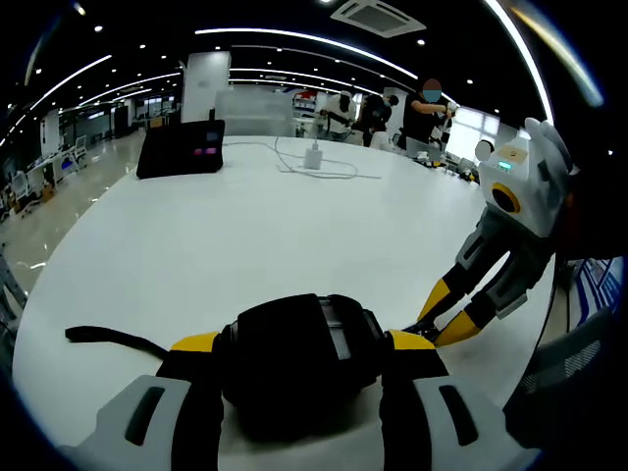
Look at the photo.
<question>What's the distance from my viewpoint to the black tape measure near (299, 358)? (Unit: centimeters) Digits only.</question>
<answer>7.0</answer>
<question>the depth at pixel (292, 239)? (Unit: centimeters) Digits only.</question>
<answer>26.5</answer>
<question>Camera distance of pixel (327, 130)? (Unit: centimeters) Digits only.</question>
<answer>242.4</answer>
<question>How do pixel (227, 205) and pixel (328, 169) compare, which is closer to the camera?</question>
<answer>pixel (227, 205)</answer>
